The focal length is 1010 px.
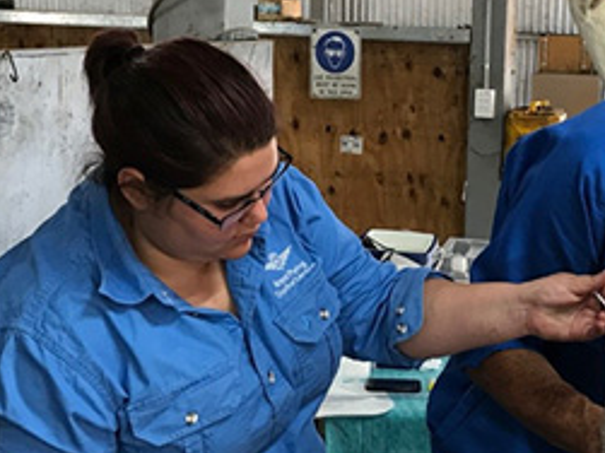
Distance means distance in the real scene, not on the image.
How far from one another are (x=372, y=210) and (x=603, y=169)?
4896 millimetres

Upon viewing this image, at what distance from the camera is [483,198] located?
200 inches

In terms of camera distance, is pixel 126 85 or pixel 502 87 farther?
pixel 502 87

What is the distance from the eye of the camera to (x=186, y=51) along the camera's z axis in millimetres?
1581

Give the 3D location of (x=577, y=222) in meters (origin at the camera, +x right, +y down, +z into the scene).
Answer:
(0.50, -0.01, 1.80)

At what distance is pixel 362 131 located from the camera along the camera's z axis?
6487 millimetres

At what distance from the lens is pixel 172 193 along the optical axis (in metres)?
1.55

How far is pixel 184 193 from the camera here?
1.55 metres

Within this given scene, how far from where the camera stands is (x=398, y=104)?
6289 millimetres

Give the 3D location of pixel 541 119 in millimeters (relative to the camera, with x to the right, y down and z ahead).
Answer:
(1173, -528, 4843)

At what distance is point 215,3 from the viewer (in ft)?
10.3

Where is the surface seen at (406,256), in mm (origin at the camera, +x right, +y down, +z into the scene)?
(463, 134, 4469)

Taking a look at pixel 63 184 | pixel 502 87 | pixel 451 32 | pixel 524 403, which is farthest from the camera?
pixel 451 32

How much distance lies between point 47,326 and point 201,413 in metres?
0.27

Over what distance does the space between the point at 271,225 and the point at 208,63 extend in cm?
38

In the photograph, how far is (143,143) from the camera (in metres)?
1.54

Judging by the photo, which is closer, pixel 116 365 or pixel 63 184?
pixel 116 365

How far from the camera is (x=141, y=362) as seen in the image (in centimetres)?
155

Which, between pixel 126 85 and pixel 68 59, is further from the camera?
pixel 68 59

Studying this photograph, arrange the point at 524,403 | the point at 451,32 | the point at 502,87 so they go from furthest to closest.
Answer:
1. the point at 451,32
2. the point at 502,87
3. the point at 524,403

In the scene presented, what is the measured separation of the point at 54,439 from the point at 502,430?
89 cm

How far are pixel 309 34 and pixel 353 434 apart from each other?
3.65 m

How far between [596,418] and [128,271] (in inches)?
32.3
